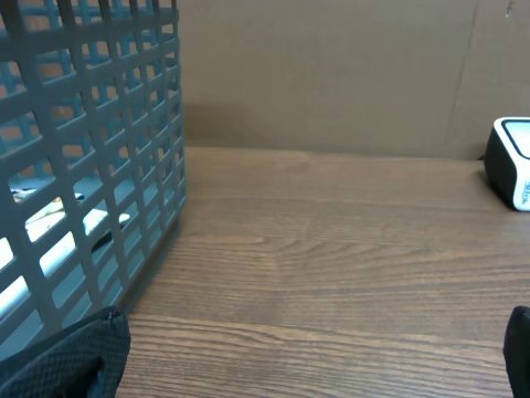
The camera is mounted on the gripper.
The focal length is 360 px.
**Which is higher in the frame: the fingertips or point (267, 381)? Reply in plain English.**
In the frame, the fingertips appear higher than point (267, 381).

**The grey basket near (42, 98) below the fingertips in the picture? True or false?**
False.

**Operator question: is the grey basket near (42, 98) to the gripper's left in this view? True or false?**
true

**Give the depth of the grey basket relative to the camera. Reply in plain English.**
The grey basket sits about 160 mm away.

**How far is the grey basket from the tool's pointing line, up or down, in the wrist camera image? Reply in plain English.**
About 43 mm up.

